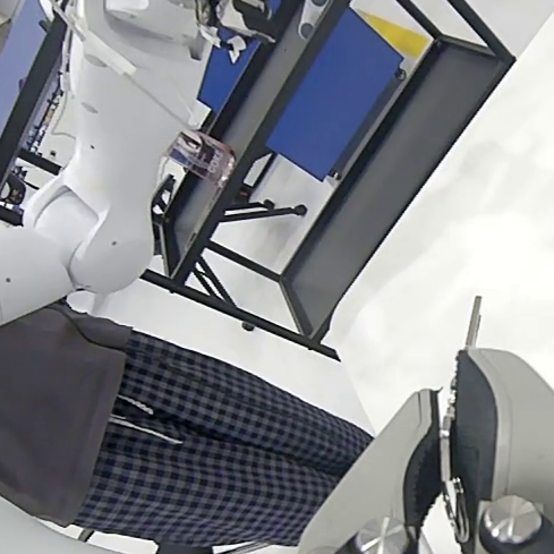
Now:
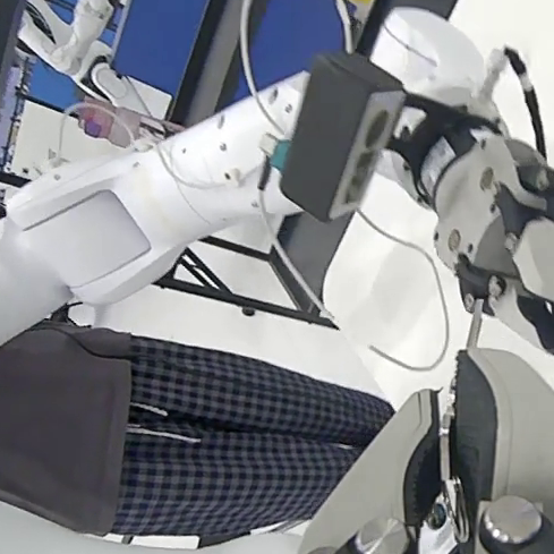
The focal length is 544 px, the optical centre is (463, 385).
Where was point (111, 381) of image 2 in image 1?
[102, 370]
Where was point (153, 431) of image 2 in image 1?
[137, 426]
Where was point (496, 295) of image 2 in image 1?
hidden
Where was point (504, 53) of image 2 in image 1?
moved
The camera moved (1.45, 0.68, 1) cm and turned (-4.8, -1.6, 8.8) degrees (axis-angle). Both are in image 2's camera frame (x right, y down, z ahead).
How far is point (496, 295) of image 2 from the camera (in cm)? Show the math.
In image 1: hidden, so can't triangulate
Estimated depth ≈ 29.1 cm
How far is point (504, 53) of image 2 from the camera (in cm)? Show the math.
In image 1: it moved, so can't triangulate
Estimated depth ≈ 31.8 cm
